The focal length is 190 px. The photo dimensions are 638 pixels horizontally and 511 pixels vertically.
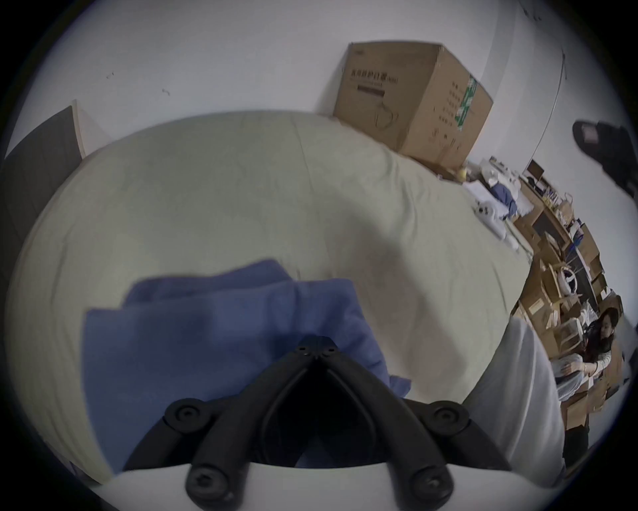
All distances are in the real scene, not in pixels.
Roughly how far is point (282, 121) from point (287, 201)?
21.97 inches

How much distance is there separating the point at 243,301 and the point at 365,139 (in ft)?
2.37

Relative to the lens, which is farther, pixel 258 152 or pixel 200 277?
pixel 258 152

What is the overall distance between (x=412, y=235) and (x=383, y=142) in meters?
0.60

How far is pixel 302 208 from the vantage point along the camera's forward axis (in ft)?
0.84

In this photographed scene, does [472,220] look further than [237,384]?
Yes

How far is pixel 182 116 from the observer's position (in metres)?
0.60

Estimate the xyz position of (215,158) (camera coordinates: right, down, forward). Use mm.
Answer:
(-215, -202, 319)

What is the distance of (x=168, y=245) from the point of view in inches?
6.81

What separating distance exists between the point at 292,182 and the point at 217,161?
6.76 inches

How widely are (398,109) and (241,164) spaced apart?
25.04 inches

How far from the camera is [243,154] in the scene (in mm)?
347

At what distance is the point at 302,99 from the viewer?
2.650 ft

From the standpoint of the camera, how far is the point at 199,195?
0.24m

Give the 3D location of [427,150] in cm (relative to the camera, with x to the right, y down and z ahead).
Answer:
(45.4, -44.4, 63.3)

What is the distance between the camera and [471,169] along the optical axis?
0.78m

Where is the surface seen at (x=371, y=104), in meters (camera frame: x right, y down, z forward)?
(0.232, -0.682, 0.651)

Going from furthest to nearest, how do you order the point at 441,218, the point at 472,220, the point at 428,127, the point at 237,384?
the point at 428,127 → the point at 472,220 → the point at 441,218 → the point at 237,384

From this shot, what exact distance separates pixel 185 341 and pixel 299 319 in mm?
93

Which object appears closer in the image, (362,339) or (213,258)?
(362,339)

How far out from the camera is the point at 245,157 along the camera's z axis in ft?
1.10

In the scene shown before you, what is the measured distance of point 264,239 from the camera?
207mm

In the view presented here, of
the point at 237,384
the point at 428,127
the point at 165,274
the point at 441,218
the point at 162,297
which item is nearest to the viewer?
the point at 237,384
